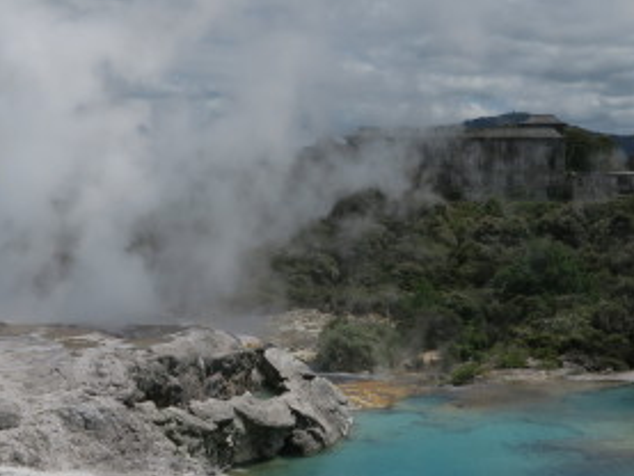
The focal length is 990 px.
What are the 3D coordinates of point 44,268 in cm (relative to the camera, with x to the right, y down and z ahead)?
(-836, 95, 3244)

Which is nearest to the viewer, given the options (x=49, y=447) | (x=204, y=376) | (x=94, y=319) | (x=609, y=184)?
(x=49, y=447)

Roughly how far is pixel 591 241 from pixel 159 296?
837 inches

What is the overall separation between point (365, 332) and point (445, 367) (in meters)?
3.00

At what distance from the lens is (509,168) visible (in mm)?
66451

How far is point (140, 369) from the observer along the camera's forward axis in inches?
904

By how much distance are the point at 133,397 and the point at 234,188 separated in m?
17.1

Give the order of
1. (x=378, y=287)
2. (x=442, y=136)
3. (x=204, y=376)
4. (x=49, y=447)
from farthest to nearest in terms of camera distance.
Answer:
(x=442, y=136), (x=378, y=287), (x=204, y=376), (x=49, y=447)

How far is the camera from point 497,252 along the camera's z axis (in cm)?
4463

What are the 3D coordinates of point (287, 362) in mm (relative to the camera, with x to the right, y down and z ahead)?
(-750, 3351, 27159)

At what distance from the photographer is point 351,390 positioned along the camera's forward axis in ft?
99.0

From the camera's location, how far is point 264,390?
26906mm

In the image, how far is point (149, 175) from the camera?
3542cm

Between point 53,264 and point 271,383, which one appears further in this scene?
point 53,264

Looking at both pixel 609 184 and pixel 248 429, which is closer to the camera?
pixel 248 429

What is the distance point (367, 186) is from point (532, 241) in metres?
8.12

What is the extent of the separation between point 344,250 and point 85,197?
14463mm

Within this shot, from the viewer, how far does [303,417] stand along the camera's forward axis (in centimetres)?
2385

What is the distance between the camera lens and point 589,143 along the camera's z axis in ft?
248

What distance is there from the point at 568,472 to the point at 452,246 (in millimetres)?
26178

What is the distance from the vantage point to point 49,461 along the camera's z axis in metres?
19.6

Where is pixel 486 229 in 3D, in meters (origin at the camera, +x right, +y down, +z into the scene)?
(8.12, -0.37, 47.05)

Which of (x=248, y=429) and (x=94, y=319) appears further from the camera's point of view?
(x=94, y=319)
